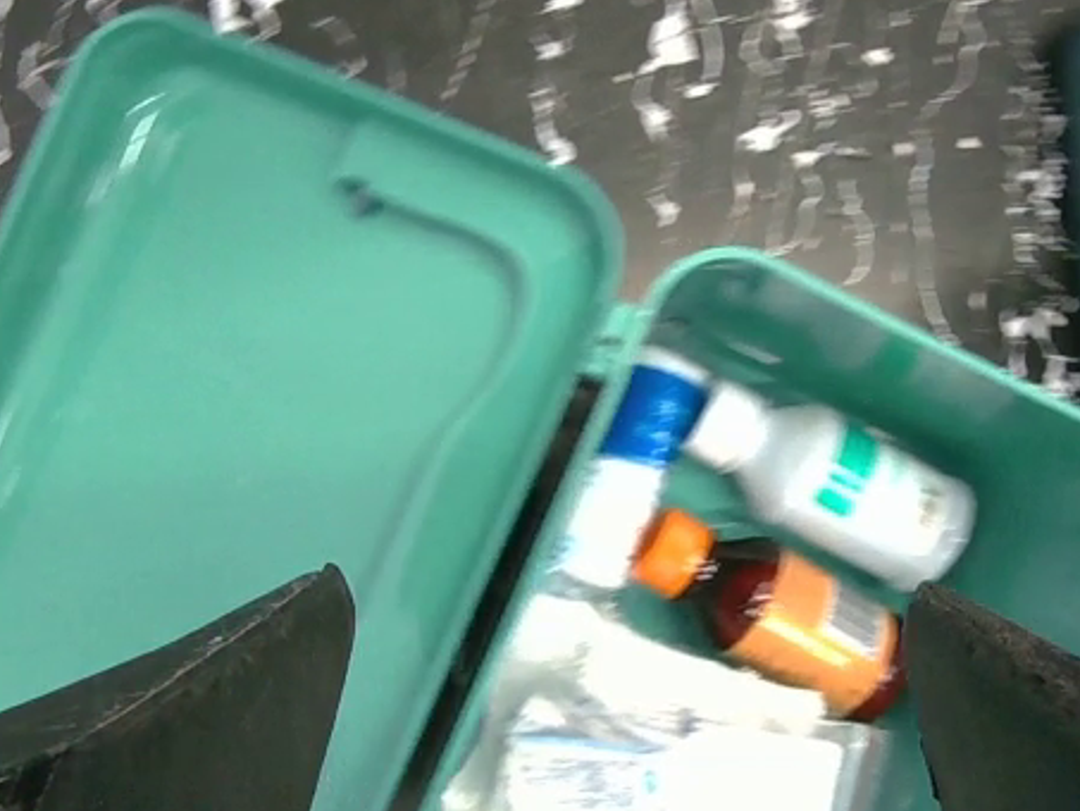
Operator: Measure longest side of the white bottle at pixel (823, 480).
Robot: 99 millimeters
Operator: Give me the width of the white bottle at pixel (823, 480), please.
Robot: 42 millimeters
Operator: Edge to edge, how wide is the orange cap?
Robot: 21 millimeters
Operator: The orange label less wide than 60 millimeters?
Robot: yes
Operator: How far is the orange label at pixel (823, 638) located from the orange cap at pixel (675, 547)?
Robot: 58 millimeters
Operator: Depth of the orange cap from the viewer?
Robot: 316 millimeters
